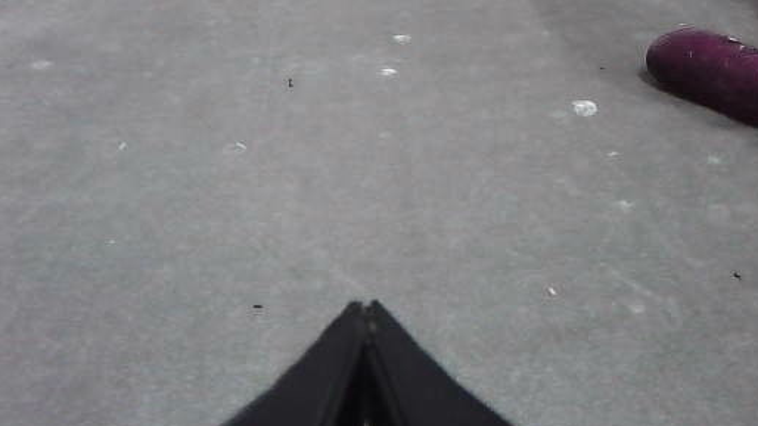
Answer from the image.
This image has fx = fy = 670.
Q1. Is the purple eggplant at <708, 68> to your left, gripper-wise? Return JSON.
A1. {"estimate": false}

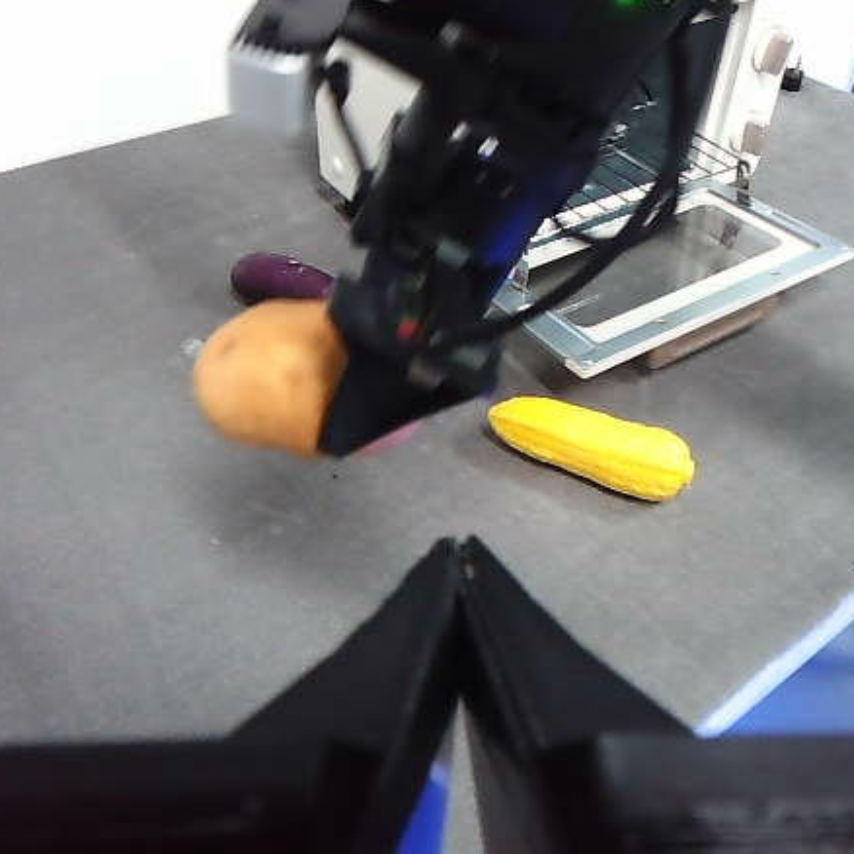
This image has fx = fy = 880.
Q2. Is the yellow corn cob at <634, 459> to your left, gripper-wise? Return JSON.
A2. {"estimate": false}

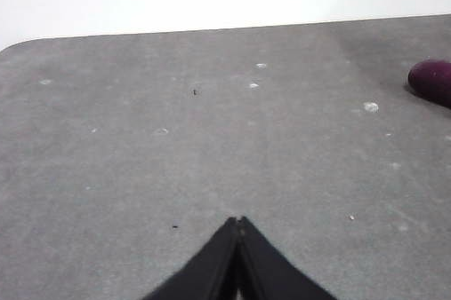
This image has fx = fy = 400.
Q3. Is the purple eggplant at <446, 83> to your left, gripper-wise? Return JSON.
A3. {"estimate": false}

